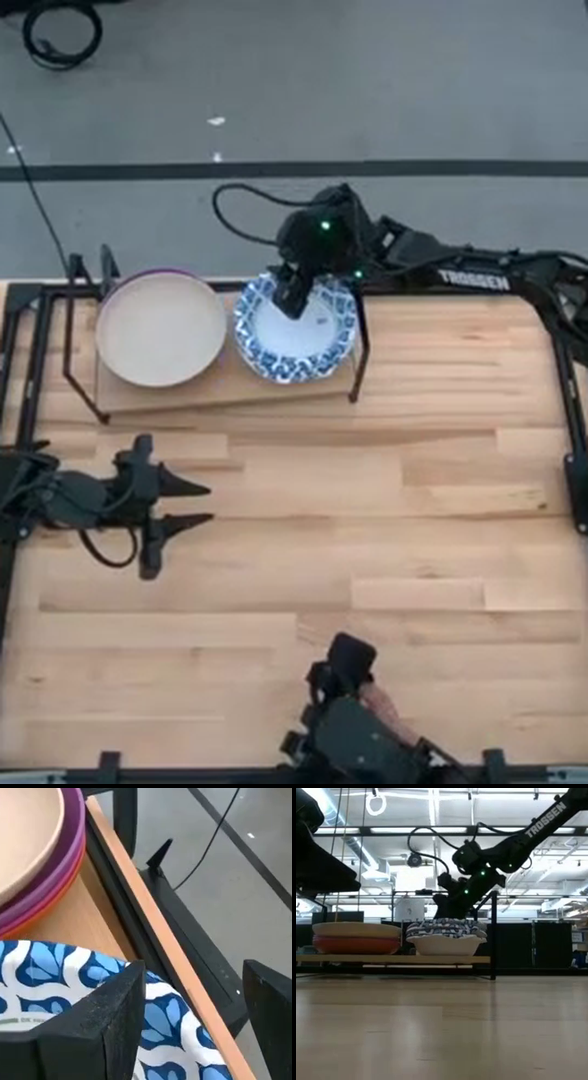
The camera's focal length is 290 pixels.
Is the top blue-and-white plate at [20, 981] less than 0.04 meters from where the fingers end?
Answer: No
